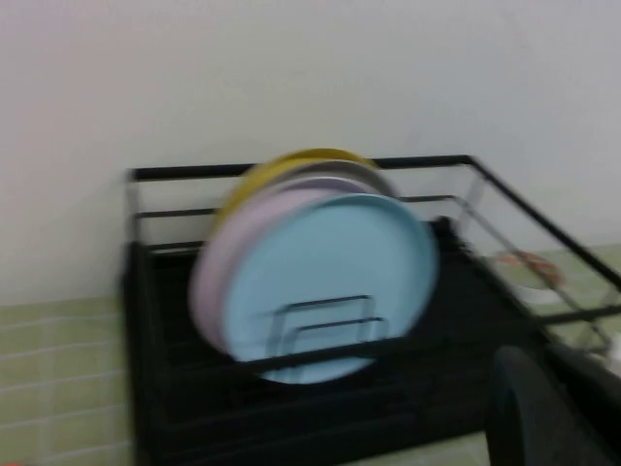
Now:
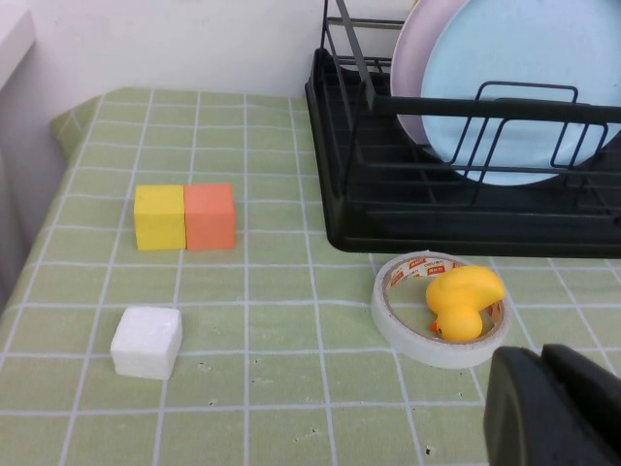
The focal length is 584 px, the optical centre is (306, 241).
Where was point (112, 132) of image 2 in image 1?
out of view
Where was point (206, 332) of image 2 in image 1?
out of view
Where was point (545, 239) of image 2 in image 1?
[359, 447]
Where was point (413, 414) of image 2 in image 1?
out of view
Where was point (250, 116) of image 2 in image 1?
[51, 332]
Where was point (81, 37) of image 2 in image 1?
out of view
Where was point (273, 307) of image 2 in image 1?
out of view
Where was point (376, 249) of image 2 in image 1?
out of view
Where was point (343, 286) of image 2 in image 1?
out of view
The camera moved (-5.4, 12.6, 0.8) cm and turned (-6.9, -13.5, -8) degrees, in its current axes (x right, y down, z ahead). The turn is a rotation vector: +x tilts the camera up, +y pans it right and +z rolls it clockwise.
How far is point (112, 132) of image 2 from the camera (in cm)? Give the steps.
In image 1: out of view, so can't triangulate
Estimated depth ≈ 58.0 cm
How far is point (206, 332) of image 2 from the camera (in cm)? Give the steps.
In image 1: out of view, so can't triangulate
Estimated depth ≈ 39.2 cm
